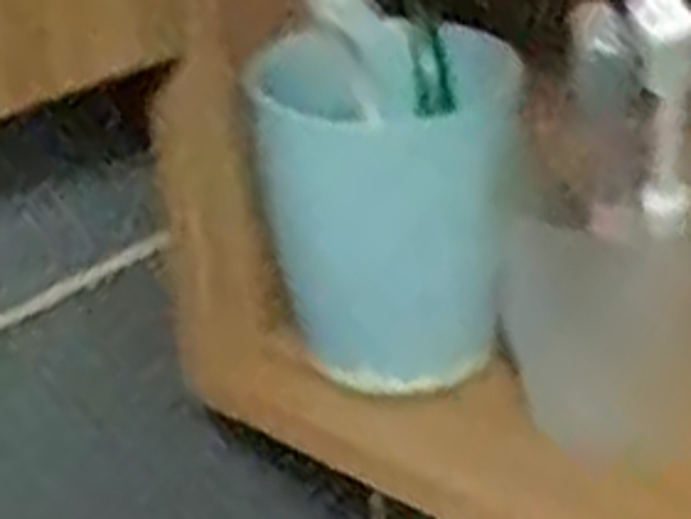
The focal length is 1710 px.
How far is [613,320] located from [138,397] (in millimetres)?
189

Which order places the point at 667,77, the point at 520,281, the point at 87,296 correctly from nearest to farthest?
the point at 667,77 < the point at 520,281 < the point at 87,296

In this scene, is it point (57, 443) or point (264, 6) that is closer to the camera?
point (264, 6)

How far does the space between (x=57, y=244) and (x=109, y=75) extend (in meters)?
0.065

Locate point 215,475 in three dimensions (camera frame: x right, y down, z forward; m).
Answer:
(-0.052, 0.087, 0.689)

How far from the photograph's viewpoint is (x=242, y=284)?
0.578 meters

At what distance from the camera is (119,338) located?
0.614 meters

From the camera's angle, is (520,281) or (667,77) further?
(520,281)

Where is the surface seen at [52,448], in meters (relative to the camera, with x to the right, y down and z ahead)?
(-0.104, 0.068, 0.617)

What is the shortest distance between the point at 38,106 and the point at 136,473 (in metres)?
0.195

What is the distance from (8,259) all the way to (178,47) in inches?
3.33

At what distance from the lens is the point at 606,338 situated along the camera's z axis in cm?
54.9

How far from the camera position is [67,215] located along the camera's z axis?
552 millimetres

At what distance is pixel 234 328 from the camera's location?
583 mm

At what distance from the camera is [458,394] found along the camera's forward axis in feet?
1.842

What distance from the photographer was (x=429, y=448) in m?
0.566

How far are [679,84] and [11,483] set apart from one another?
0.307 metres

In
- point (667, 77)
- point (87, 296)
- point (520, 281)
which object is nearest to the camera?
point (667, 77)

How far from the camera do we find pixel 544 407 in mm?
561

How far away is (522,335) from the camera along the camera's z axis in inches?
21.43

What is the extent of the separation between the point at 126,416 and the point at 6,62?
18.4cm

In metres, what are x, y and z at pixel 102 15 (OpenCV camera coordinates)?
(-0.070, -0.070, 0.508)
